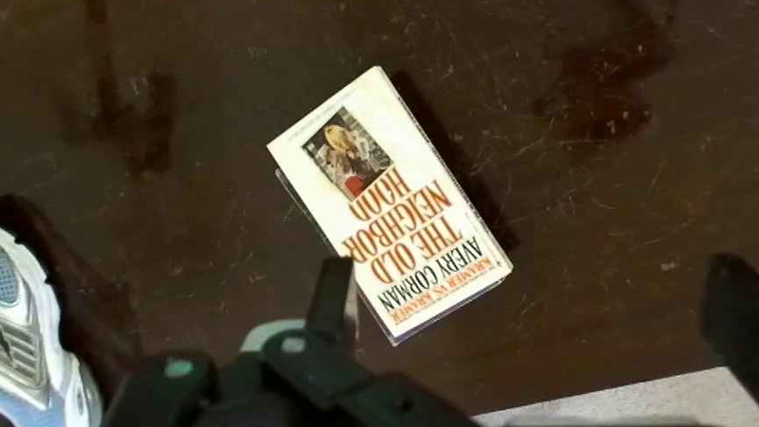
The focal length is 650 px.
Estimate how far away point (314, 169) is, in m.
0.494
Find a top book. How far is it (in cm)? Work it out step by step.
Position in the image: (385, 204)
Endpoints: (319, 105), (454, 308)
Span in pixels = √((454 - 319)² + (308 - 105)²) = 244 px
Physical span ≈ 18.2 cm
Distance from the camera = focal length · physical span / span in pixels = 650 · 18.2 / 244 = 48.5 cm
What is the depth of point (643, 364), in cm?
50.7
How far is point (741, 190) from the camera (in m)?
0.458
